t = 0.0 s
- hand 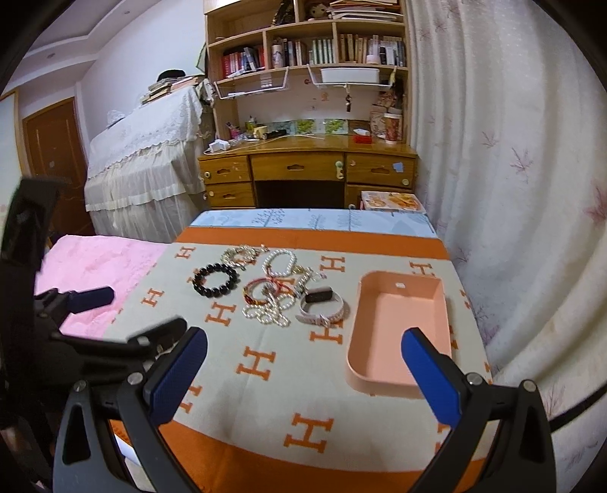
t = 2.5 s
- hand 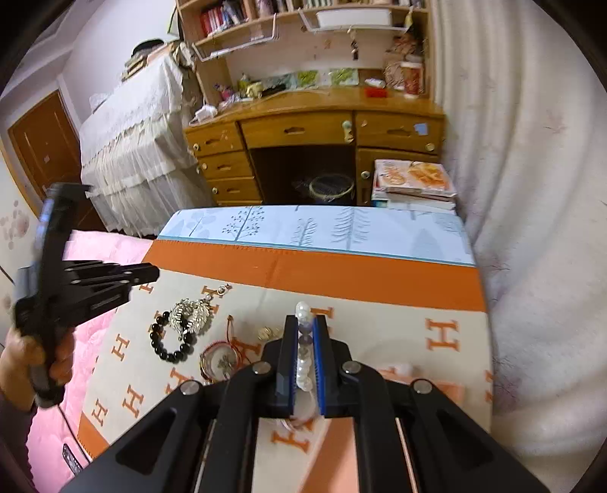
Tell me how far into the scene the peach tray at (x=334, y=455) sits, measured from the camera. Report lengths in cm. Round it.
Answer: ~19 centimetres
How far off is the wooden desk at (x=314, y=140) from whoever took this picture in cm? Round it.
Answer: ~86 centimetres
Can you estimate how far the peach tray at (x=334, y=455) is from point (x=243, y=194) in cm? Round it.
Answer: ~122 centimetres
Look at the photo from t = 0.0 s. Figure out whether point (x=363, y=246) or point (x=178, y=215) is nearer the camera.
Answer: point (x=363, y=246)
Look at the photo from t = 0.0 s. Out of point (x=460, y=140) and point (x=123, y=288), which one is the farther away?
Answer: point (x=123, y=288)
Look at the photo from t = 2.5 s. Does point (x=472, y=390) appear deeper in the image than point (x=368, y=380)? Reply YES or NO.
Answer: YES
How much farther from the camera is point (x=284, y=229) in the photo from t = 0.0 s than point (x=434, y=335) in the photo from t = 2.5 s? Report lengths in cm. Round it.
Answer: 29 centimetres
